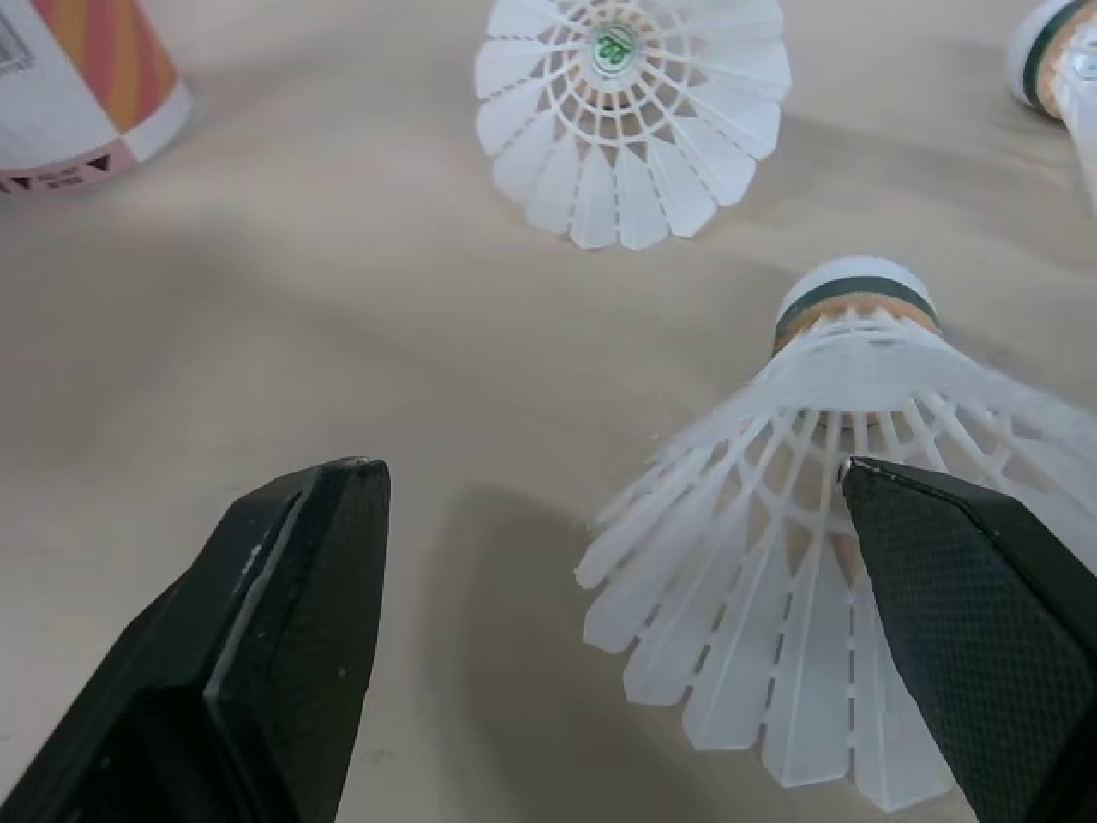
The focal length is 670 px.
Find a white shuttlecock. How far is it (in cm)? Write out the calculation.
Pixel: (629, 119)
Edges: (477, 124), (779, 124)
Apparent size = 779 − 477 = 302 px
Real size ≈ 7.0 cm
Distance = focal length × real size ÷ apparent size = 670 × 7.0 ÷ 302 = 15.5 cm
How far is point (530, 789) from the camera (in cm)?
8.6
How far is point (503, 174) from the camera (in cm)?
16.4
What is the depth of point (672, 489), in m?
0.112
